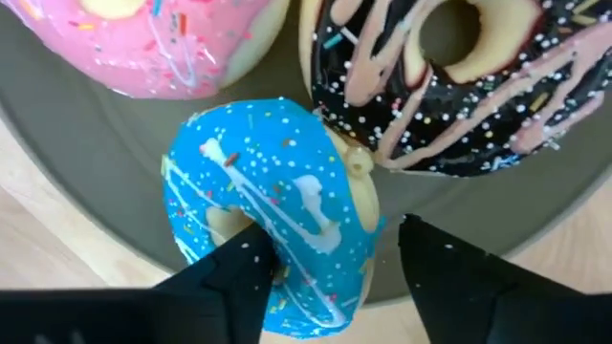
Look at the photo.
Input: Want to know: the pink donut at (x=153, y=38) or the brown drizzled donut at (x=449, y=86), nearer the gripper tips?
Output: The brown drizzled donut.
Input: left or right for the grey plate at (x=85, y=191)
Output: Left.
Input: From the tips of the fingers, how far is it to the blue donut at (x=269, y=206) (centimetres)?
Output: Around 3 cm.
